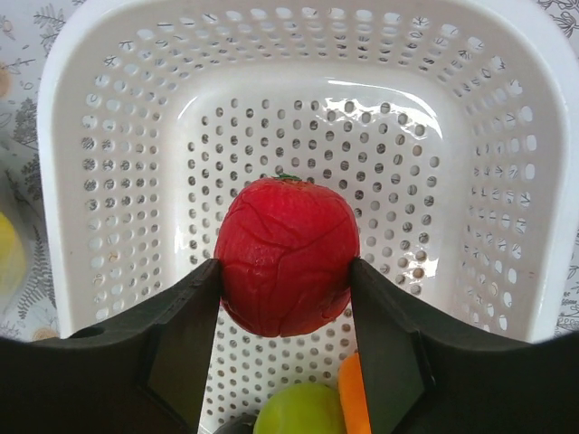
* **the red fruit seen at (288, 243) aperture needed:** 0.05 m.
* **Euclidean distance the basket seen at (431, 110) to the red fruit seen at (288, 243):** 0.13 m.
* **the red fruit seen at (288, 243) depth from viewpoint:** 0.13 m.
